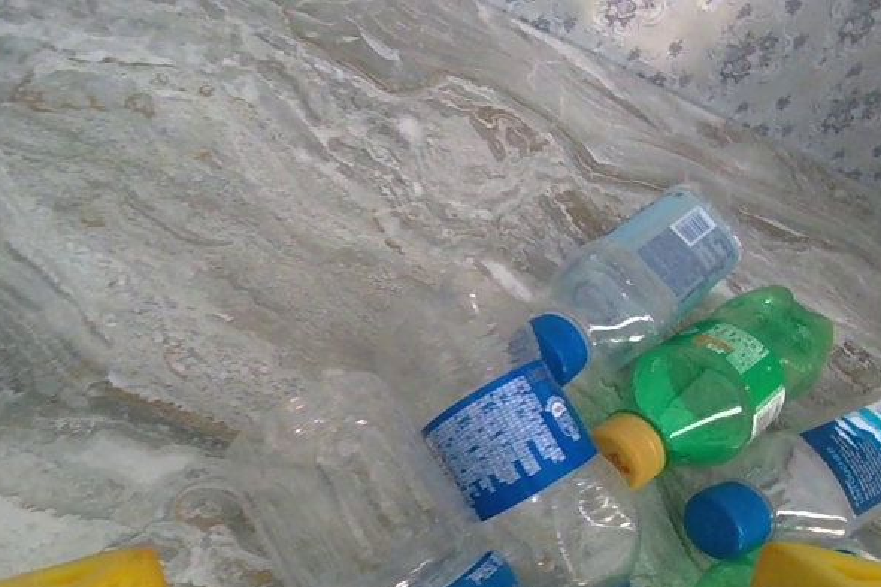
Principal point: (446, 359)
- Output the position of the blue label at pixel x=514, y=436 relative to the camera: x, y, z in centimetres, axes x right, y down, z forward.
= (2.4, 2.7, 20.5)
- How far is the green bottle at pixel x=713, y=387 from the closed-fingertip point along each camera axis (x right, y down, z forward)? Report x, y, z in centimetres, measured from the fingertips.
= (11.3, -2.3, 15.8)
